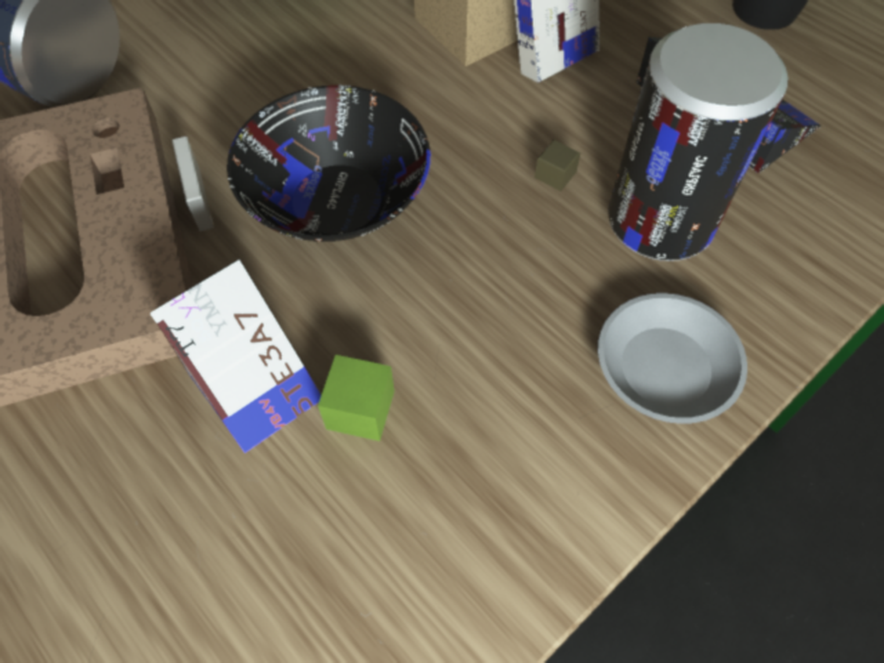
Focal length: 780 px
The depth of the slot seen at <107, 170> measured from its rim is 2 cm.
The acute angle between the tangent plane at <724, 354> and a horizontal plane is 46°.
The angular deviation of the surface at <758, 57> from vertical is 90°.
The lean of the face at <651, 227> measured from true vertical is 0°.
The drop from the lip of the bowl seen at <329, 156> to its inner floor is 4 cm.
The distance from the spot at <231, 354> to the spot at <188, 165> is 14 cm.
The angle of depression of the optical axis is 60°.
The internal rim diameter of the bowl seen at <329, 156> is 12 cm.
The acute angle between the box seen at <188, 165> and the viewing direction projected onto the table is 19°.
